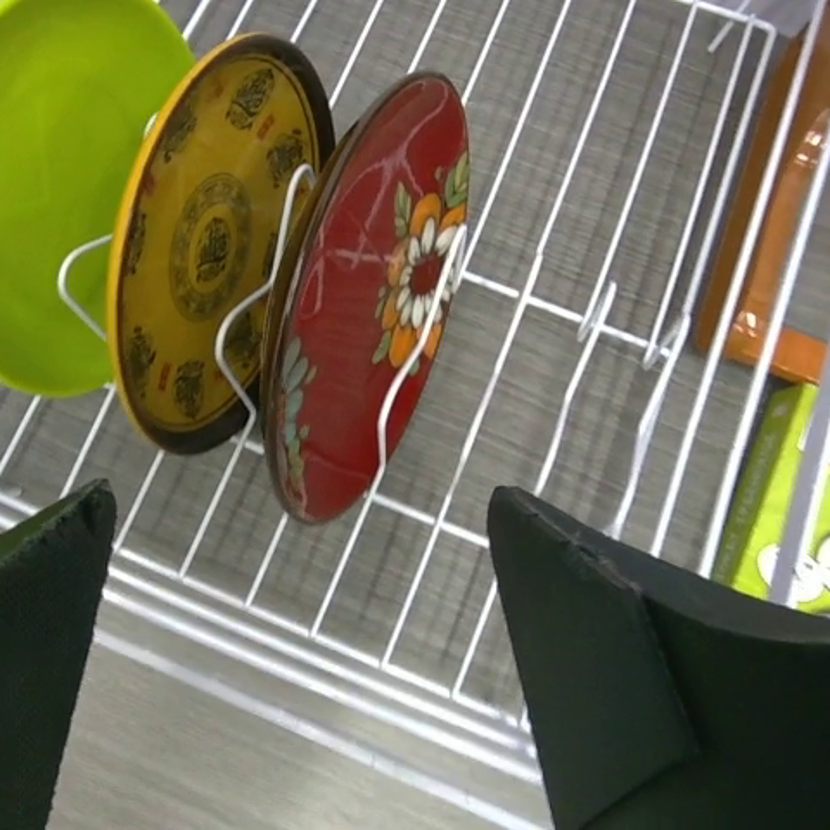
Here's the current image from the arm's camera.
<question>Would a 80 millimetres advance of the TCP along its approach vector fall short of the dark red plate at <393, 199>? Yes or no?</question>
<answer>yes</answer>
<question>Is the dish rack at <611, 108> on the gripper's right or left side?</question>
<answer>right</answer>
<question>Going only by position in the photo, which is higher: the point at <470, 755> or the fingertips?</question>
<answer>the fingertips</answer>
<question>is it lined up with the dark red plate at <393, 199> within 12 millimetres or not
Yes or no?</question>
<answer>no</answer>
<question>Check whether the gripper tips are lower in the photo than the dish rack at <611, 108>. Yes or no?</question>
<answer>yes</answer>
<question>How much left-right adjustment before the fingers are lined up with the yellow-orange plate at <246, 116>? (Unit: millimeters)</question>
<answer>left: 22 millimetres</answer>
